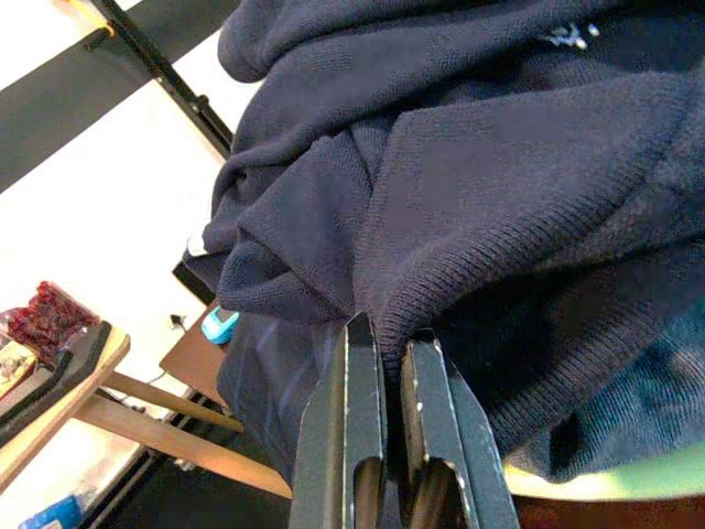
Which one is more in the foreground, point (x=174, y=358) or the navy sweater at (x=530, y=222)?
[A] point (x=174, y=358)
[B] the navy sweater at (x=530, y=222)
[B]
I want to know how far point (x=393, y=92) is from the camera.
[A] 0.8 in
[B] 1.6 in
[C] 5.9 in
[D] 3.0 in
[C]
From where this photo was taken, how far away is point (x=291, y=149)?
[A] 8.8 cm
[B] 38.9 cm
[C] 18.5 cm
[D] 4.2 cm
[C]
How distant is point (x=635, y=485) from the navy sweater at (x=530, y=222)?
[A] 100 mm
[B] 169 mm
[A]
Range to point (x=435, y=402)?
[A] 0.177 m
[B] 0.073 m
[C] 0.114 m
[B]
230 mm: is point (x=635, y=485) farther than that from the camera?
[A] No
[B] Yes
[A]
